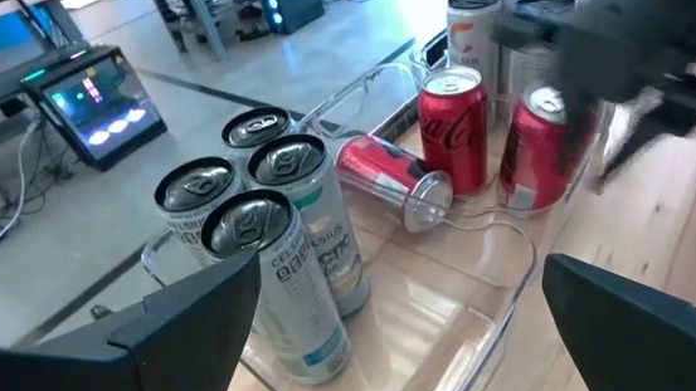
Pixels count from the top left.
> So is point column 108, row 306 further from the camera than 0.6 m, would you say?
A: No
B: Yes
B
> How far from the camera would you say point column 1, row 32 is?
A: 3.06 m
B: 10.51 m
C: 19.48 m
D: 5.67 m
A
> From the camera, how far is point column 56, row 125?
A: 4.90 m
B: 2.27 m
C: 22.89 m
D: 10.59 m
B
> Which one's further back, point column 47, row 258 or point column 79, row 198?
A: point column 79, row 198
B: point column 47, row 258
A
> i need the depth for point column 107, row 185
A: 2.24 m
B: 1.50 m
A
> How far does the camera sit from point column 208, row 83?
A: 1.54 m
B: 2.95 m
B
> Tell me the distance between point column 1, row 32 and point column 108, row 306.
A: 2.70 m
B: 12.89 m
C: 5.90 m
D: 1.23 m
A
